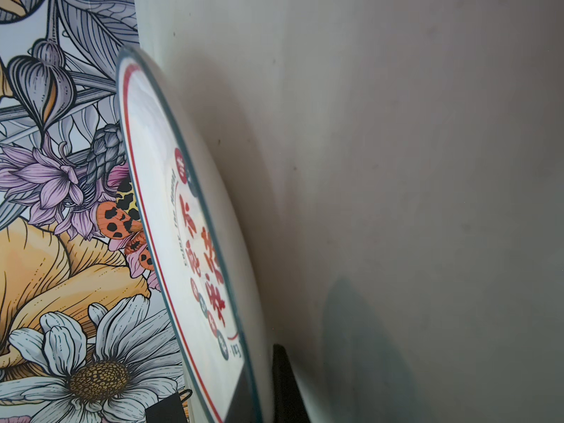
Prompt: How far off is the spot at (x=170, y=175) from whoever took this picture? Round it.
Response: 14 cm, roughly.

Prompt: How far off is the spot at (x=31, y=176) from whoever took this picture? Round it.
Response: 23 cm, roughly.

Prompt: How far off is the spot at (x=288, y=382) from whoever took this picture? Round it.
Response: 7 cm, roughly.

Prompt: How far off is the spot at (x=50, y=381) from whoever took this picture? Round it.
Response: 32 cm, roughly.

Prompt: How far off is the spot at (x=317, y=333) from whoever took this picture? Round it.
Response: 8 cm, roughly.

Prompt: How far off is the spot at (x=20, y=227) from whoever took this picture? Round it.
Response: 24 cm, roughly.

Prompt: Along the viewing direction, how far away is the spot at (x=251, y=409)? Round it.
Response: 6 cm from the camera.

